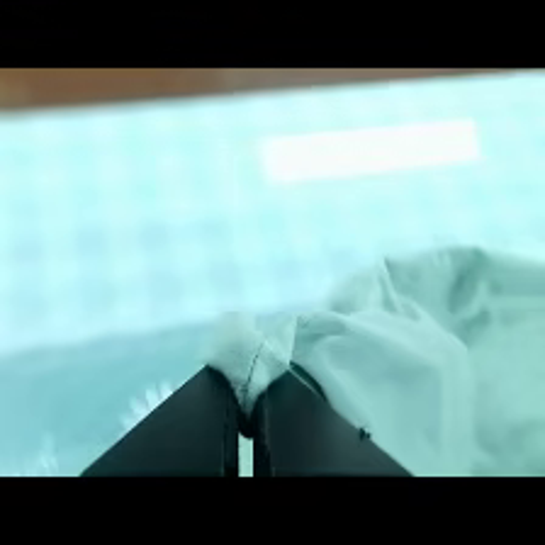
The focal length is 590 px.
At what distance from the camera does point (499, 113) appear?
about 93.1 cm
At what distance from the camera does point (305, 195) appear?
about 80.1 cm
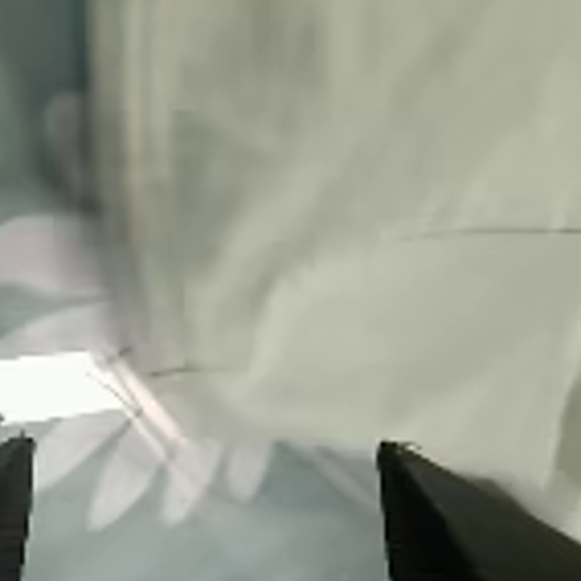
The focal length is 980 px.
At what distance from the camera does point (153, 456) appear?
about 19.7 cm
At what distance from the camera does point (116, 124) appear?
about 15.8 cm
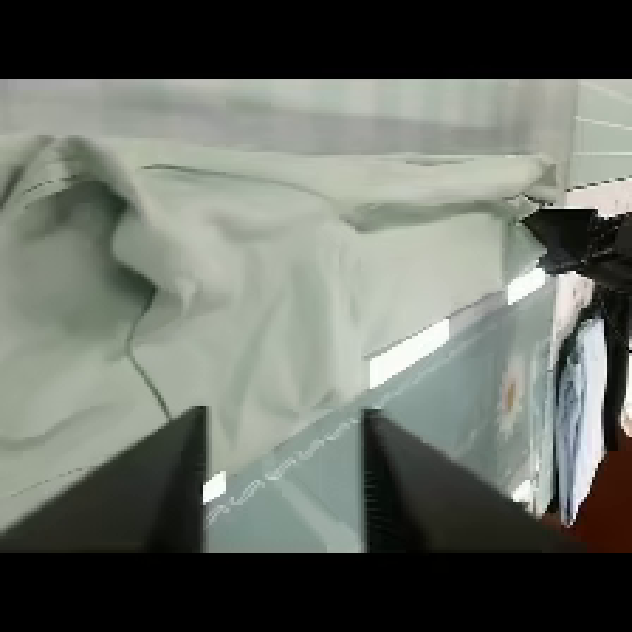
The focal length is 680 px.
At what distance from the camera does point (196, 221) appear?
about 32.5 cm
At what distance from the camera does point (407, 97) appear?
about 49.3 cm
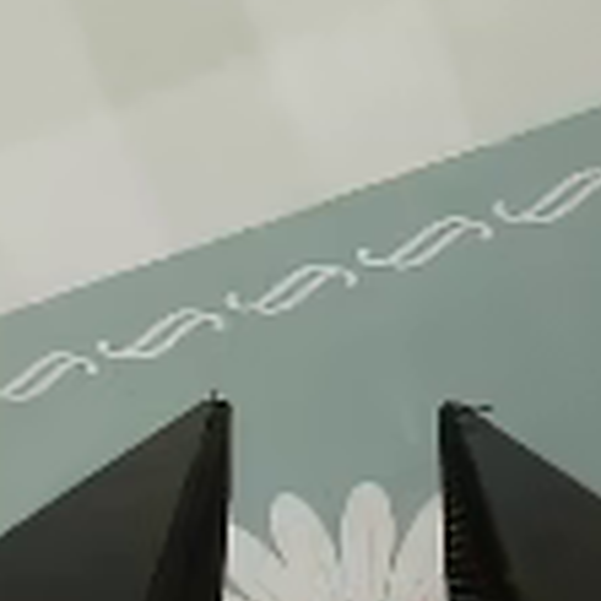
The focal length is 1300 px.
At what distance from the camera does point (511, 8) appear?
about 29.1 cm
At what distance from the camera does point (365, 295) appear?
about 31.8 cm
